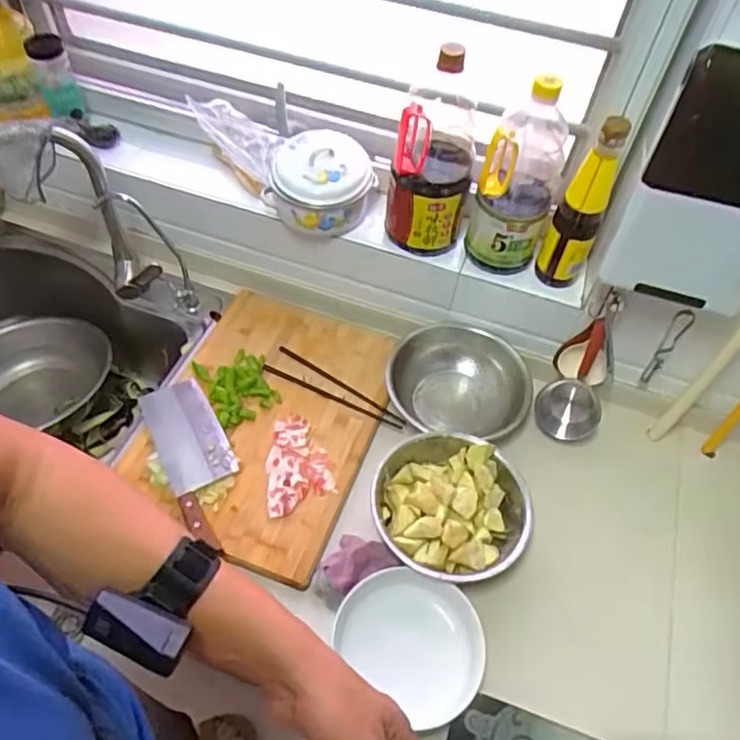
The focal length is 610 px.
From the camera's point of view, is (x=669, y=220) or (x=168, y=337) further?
(x=168, y=337)

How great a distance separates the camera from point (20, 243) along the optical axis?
123.3cm

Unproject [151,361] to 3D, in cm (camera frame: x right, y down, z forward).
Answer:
(-44.0, -1.7, 123.1)

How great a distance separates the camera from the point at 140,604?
426mm

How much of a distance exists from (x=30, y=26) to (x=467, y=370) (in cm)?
97.2

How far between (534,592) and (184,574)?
0.81 m

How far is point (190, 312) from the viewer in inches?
43.74

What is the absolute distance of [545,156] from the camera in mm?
830

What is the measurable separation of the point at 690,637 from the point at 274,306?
0.89m

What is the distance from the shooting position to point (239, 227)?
1075 millimetres

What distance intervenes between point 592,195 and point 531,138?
0.12 meters

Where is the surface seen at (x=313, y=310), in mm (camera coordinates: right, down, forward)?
(-105, -110, 1128)

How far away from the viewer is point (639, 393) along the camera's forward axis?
99.8 centimetres

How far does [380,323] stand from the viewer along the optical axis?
1.09 meters

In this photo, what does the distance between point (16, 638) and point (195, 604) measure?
125mm

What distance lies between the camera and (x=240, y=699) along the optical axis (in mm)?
1444

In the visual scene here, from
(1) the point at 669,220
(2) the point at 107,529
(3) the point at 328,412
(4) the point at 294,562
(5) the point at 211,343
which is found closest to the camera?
(2) the point at 107,529

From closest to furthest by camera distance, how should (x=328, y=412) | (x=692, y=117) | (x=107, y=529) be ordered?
(x=107, y=529) → (x=692, y=117) → (x=328, y=412)

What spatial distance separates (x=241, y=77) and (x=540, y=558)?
102.5cm

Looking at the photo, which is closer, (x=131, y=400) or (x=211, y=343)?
(x=211, y=343)

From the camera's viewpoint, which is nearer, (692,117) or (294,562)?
(692,117)

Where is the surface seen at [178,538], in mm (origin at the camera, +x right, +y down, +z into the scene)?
(-143, 126, 457)

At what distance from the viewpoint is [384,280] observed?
102.6cm
